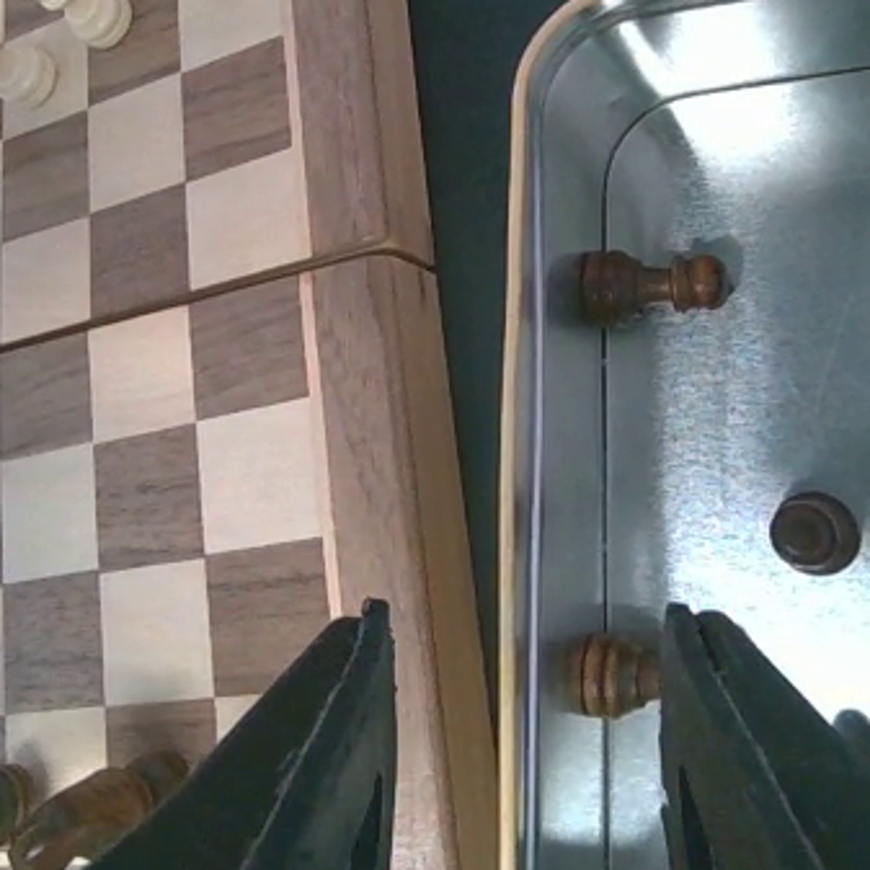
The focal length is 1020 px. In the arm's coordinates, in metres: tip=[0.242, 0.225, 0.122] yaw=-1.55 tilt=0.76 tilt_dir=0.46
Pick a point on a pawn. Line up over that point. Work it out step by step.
Pawn: at (651, 285)
Spot straight below the gripper: (740, 606)
Offset right in the image ~ -0.012 m
Offset up in the image ~ 0.061 m
Image right, in the arm's axes = (cos(yaw), sin(yaw)) = (cos(-1.55), sin(-1.55)) = (0.021, -1.000)
Image up, in the arm's axes = (-sin(yaw), cos(yaw)) = (1.000, 0.021)
Move = offset right * image right + offset up * image up = -0.012 * (0.021, -1.000) + 0.061 * (1.000, 0.021) = (0.061, 0.013) m
Goal = tip + move = (0.242, 0.225) + (0.061, 0.013) = (0.303, 0.238) m
Length of the move = sqrt(0.061**2 + 0.013**2) = 0.062 m
Lined up already (within 0.02 m)? 0.062 >= 0.02, so no
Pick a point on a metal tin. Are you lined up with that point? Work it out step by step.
Metal tin: at (548, 161)
Spot straight below the gripper: (740, 606)
Offset right in the image ~ -0.022 m
Offset up in the image ~ 0.078 m
Image right, in the arm's axes = (cos(yaw), sin(yaw)) = (cos(-1.55), sin(-1.55)) = (0.021, -1.000)
Image up, in the arm's axes = (-sin(yaw), cos(yaw)) = (1.000, 0.021)
Move = offset right * image right + offset up * image up = -0.022 * (0.021, -1.000) + 0.078 * (1.000, 0.021) = (0.078, 0.024) m
Goal = tip + move = (0.242, 0.225) + (0.078, 0.024) = (0.320, 0.249) m
Length of the move = sqrt(0.078**2 + 0.024**2) = 0.082 m
Lined up (within 0.02 m)? 0.082 >= 0.02, so no
